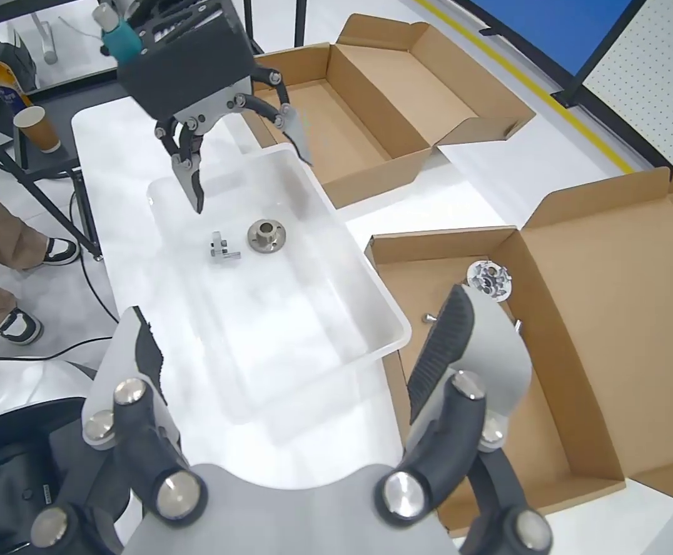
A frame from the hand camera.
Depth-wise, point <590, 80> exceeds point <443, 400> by 129 centimeters.
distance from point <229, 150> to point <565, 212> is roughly 49 centimeters
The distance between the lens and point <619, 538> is 34 centimeters.
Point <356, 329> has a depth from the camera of 40 centimeters.
